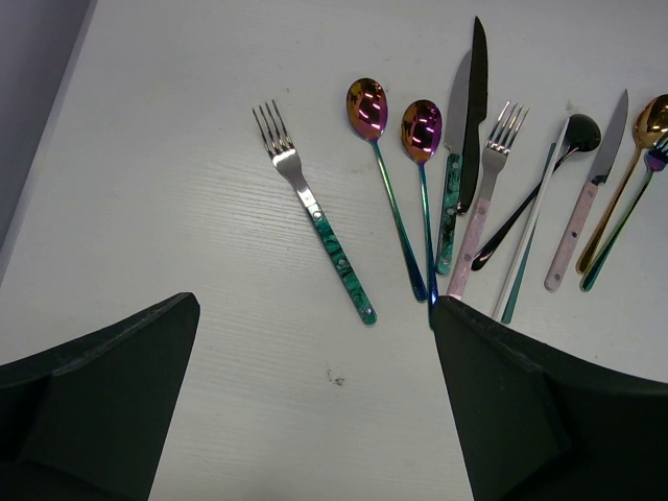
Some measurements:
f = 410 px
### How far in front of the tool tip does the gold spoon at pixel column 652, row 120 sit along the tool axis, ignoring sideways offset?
27.4 centimetres

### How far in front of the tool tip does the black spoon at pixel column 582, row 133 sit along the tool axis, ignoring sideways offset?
26.0 centimetres

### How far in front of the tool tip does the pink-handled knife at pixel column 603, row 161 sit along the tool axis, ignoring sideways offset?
24.5 centimetres

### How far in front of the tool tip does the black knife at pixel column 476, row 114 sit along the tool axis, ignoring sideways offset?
27.3 centimetres

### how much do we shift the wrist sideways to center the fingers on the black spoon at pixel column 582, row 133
24.9 centimetres right

